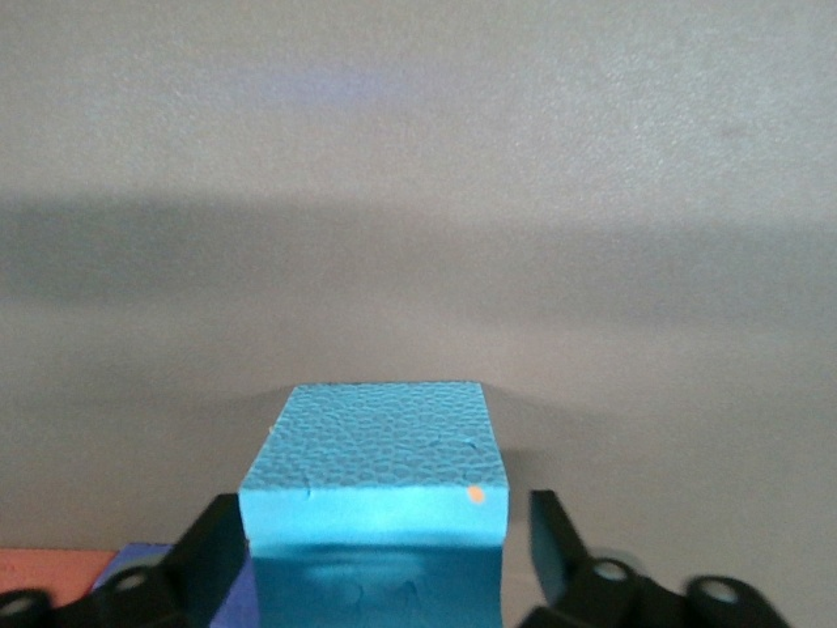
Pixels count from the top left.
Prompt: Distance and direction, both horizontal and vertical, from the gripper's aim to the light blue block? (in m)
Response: 0.000 m left; 0.028 m up

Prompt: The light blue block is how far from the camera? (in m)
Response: ~0.108 m

